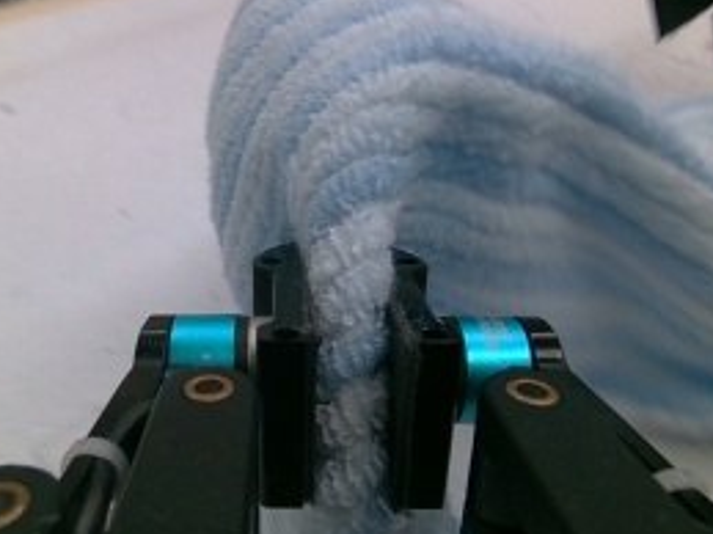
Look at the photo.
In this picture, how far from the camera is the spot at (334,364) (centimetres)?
roughly 8.6 cm
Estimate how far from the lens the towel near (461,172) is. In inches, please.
roughly 4.9 in
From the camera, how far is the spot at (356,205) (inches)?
roughly 3.9 in
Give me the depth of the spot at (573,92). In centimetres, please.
roughly 12.0 cm
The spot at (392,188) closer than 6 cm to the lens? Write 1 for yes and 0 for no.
0
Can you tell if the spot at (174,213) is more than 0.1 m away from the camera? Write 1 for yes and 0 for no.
1
